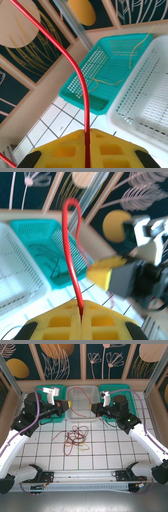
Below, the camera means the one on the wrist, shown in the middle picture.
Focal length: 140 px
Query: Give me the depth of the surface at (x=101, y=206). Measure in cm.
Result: 82.2cm
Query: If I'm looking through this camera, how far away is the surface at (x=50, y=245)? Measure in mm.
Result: 726mm
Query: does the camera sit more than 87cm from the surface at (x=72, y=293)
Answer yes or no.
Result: no
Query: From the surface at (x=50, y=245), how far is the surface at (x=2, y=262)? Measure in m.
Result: 0.267m
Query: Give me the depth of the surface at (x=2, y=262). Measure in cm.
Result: 51.3cm
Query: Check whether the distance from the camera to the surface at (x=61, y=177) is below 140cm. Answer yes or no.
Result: yes
